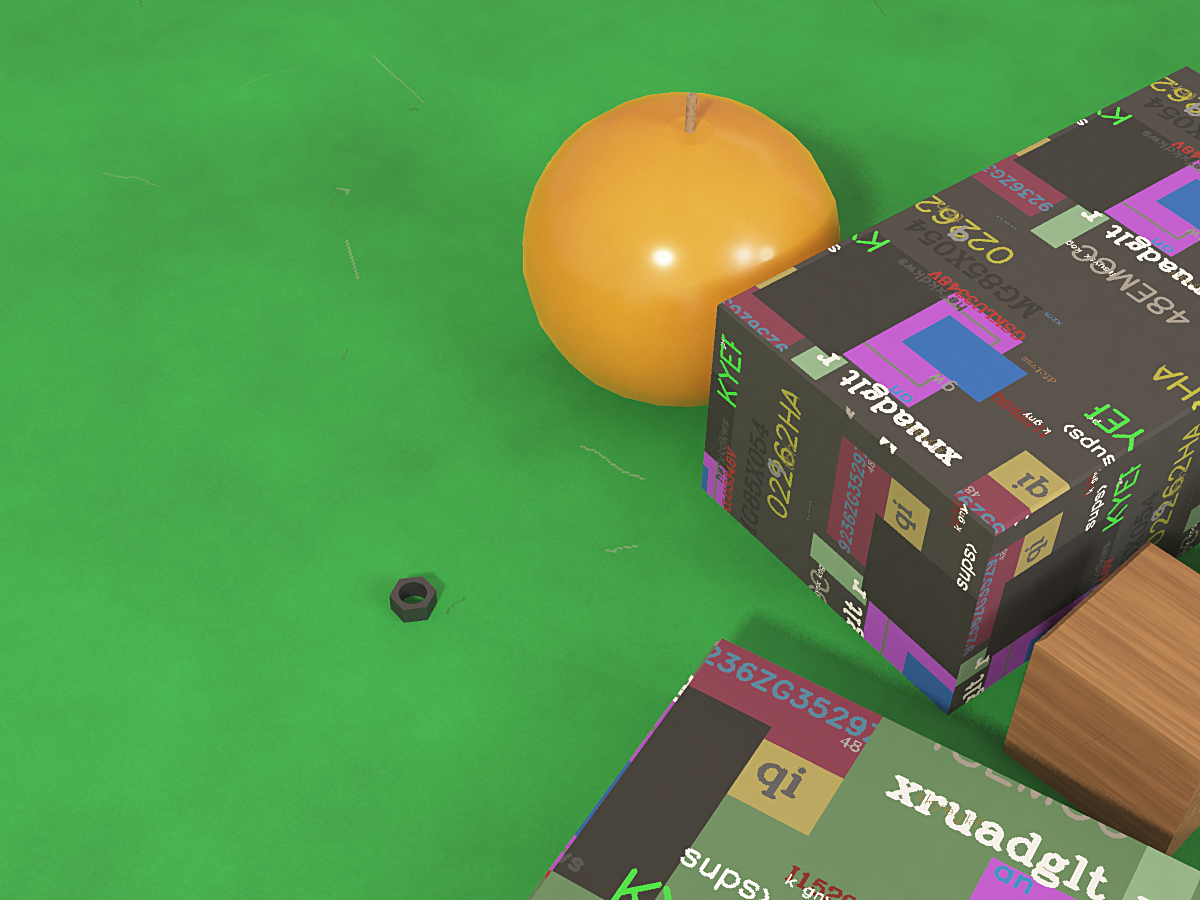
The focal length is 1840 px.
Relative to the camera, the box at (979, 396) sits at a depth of 40.1 centimetres.
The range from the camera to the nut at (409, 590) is 43.8 centimetres.
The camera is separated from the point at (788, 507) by 43.5 centimetres.
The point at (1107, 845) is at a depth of 36.5 centimetres.
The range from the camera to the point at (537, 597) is 44.1 centimetres.
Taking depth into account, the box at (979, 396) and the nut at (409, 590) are 14.1 centimetres apart.
